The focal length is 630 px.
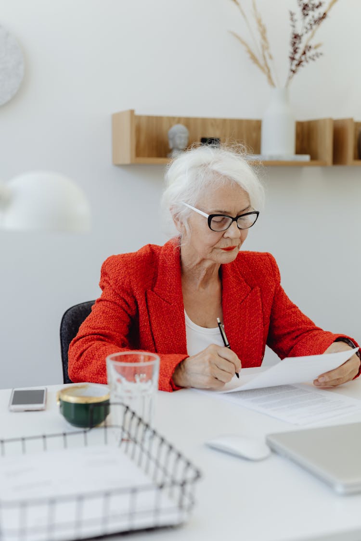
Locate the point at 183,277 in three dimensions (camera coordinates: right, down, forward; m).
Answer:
(0.01, 0.02, 1.98)

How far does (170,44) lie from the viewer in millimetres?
2854

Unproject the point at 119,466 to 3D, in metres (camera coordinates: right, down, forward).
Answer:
(-0.09, 0.30, 0.98)

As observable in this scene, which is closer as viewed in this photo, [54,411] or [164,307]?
[54,411]

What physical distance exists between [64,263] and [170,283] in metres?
1.01

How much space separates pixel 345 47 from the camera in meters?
3.18

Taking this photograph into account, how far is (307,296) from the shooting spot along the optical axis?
128 inches

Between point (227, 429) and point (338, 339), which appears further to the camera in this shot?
point (338, 339)

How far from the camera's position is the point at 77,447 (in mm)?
1058

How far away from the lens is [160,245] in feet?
9.67

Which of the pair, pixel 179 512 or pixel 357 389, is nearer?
pixel 179 512

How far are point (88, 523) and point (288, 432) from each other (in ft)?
1.55

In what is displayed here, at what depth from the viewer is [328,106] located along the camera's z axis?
126 inches

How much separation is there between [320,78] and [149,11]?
3.03 feet

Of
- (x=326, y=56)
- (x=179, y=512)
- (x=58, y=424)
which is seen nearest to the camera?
(x=179, y=512)

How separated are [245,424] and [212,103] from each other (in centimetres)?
202

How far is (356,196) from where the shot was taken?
130 inches

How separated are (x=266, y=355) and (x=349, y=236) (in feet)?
2.53

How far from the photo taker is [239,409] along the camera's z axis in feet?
4.51

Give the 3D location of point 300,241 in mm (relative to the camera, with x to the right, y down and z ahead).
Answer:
(605, -148, 3201)

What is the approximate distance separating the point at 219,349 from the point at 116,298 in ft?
1.38

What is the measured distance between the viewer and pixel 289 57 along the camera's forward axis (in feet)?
9.85

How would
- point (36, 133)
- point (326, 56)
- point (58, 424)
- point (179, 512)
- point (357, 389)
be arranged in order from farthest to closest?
1. point (326, 56)
2. point (36, 133)
3. point (357, 389)
4. point (58, 424)
5. point (179, 512)
